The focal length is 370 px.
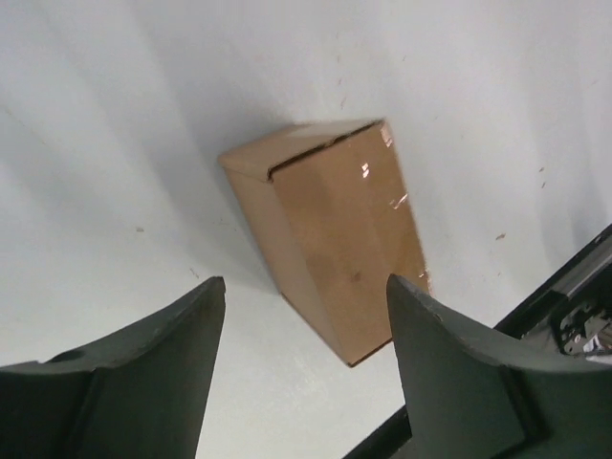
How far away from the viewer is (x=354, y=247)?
0.18 metres

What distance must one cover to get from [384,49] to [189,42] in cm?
13.7

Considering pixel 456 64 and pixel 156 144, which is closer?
pixel 156 144

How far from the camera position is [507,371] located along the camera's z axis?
62 millimetres

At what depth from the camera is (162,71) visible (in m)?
0.21

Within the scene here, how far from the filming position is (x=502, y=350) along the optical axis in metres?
0.08

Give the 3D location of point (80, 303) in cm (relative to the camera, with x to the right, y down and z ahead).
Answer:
(-13.9, 4.3, 22.5)

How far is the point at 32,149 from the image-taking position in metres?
0.20

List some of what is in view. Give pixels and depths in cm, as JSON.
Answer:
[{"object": "dark structure", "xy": [574, 297], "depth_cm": 43.9}]

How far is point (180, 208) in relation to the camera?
0.24 metres

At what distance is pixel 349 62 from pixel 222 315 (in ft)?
0.66

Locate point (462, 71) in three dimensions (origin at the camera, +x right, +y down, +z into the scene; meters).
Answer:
(0.125, -0.132, 0.303)

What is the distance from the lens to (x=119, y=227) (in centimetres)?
22.4

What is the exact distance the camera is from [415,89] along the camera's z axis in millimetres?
288

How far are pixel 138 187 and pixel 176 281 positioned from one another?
6.5cm

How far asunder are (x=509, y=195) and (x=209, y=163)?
0.934 feet

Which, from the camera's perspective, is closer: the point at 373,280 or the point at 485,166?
the point at 373,280

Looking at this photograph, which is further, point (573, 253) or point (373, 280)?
point (573, 253)
